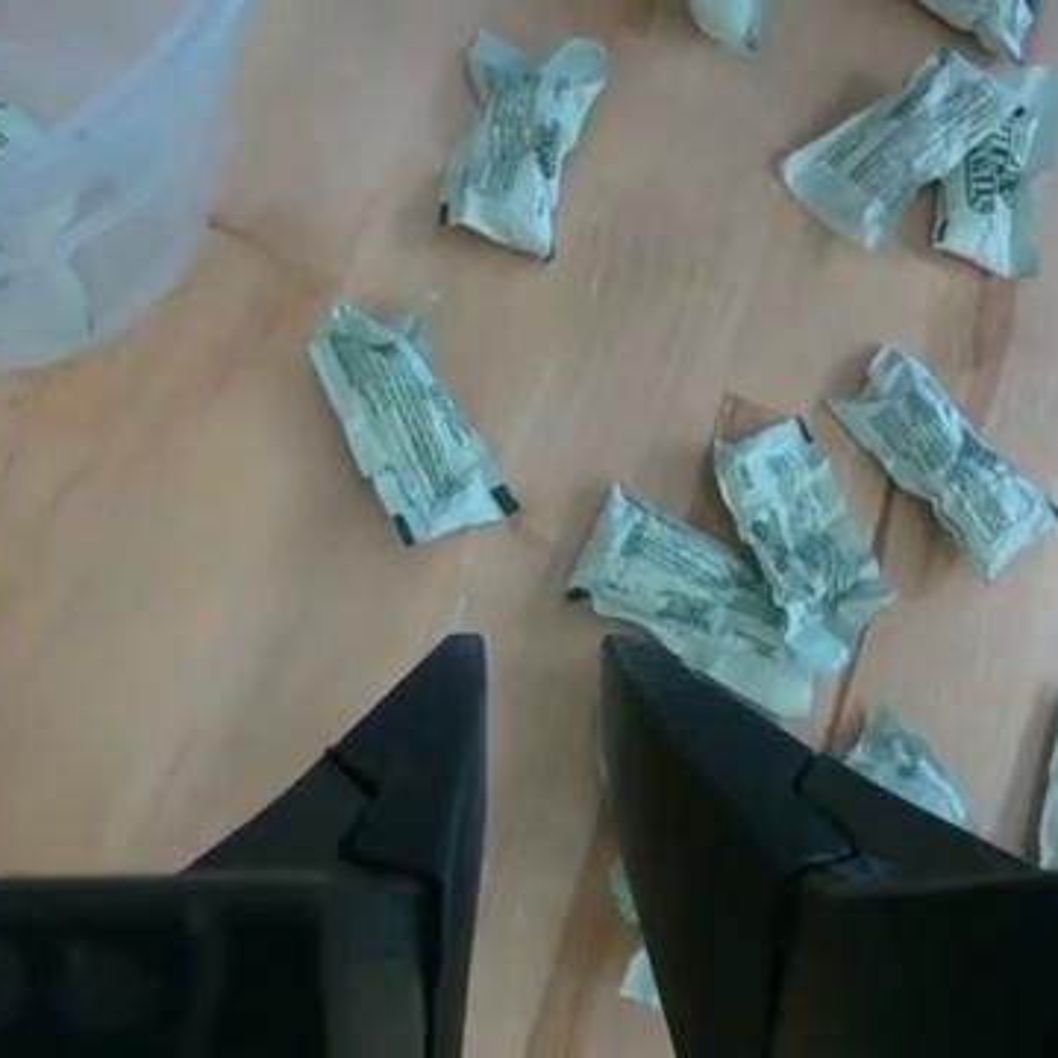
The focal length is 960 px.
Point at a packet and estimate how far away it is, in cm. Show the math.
Position in the image: (906, 424)
Endpoints: (867, 379), (1025, 549)
Apparent size = sqrt((1025 - 867)^2 + (549 - 379)^2) = 232 px
Real size: about 5.1 cm
Distance = focal length * real size / apparent size = 960 * 5.1 / 232 = 21.1 cm
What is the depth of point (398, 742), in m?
0.08
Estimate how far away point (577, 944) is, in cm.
18.3
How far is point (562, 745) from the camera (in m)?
0.19
